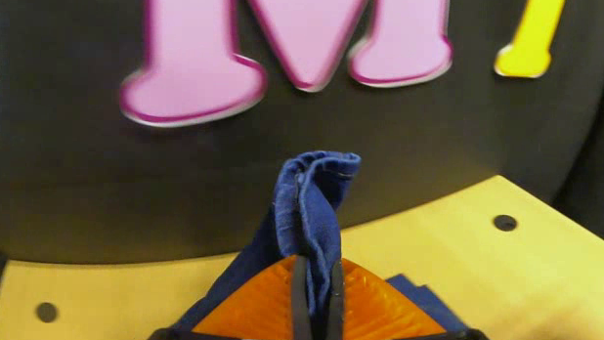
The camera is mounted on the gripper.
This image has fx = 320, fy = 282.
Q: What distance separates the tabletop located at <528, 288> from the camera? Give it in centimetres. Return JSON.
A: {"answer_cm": 41.1}
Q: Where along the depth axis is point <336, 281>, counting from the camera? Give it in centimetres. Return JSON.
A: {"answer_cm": 11.9}
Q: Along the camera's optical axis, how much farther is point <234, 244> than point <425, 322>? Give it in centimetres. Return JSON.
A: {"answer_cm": 37.8}
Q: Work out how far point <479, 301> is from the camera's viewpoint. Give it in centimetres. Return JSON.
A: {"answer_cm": 41.3}
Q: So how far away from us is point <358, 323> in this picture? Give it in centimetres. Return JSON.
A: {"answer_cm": 9.0}
